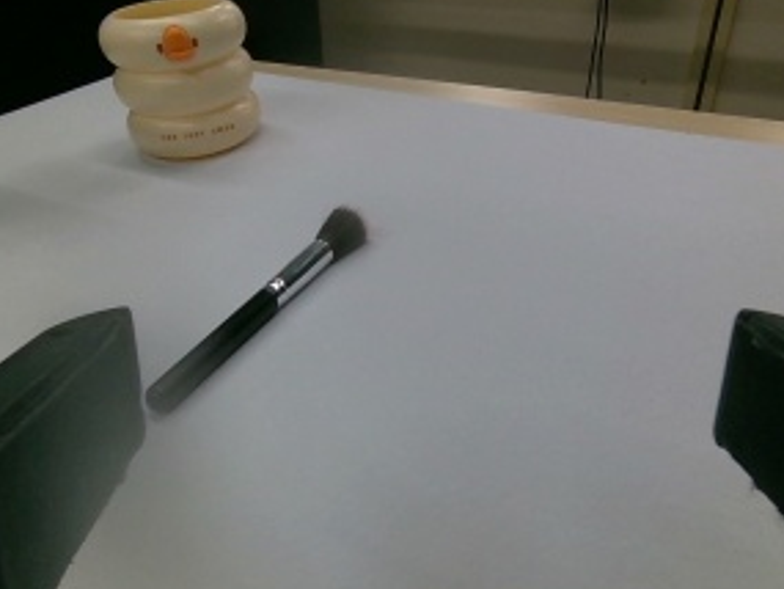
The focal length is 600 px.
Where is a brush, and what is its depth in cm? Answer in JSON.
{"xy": [265, 304], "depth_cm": 27.4}
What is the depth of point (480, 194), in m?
0.361
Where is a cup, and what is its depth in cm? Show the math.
Position in the image: (180, 75)
Opposite edges: (115, 89), (251, 67)
Size in the image = sqrt((251 - 115)**2 + (89 - 67)**2) = 138 px
Physical size ~ 9.7 cm
Distance from the camera = focal length * physical size / size in the image = 600 * 9.7 / 138 = 42.2 cm
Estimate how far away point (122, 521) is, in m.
0.196
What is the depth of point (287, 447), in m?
0.215
